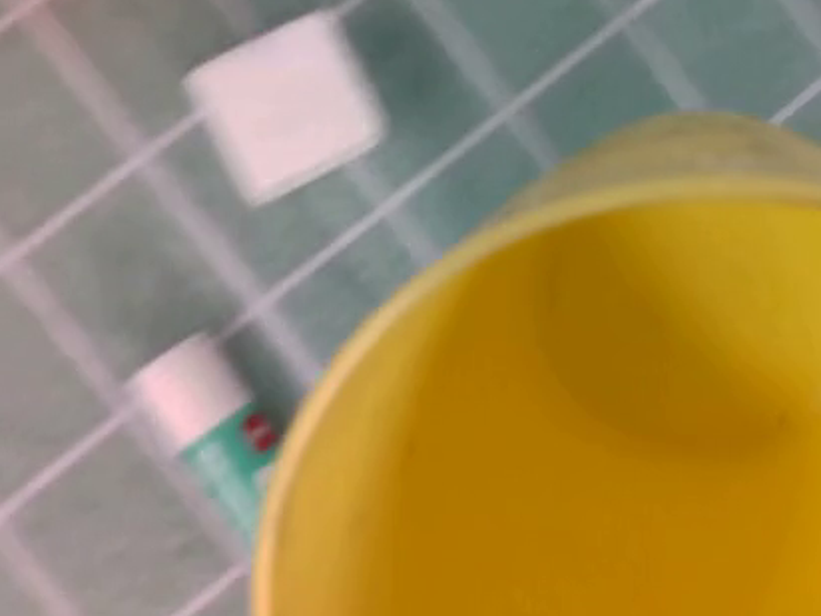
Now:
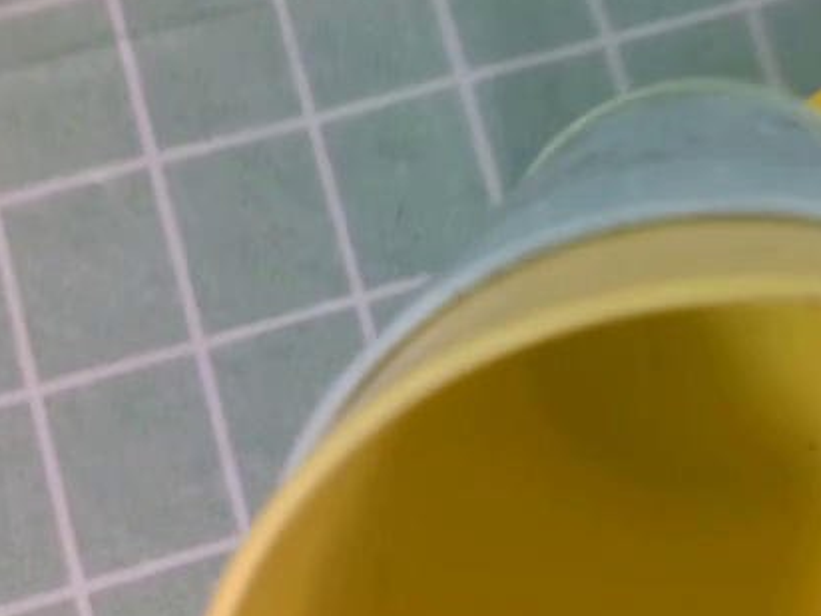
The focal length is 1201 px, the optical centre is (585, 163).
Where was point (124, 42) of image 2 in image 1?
out of view
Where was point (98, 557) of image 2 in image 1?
out of view
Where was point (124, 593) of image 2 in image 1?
out of view
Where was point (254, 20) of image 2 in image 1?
out of view
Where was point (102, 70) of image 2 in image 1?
out of view
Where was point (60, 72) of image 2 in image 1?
out of view
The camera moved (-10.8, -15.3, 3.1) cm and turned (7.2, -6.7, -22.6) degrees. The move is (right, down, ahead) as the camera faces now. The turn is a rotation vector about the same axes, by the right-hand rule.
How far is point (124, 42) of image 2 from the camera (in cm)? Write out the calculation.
Same point in image 1: out of view, so can't triangulate
Estimated depth: about 31.3 cm
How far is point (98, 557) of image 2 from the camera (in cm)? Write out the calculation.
Same point in image 1: out of view, so can't triangulate
Estimated depth: about 29.1 cm
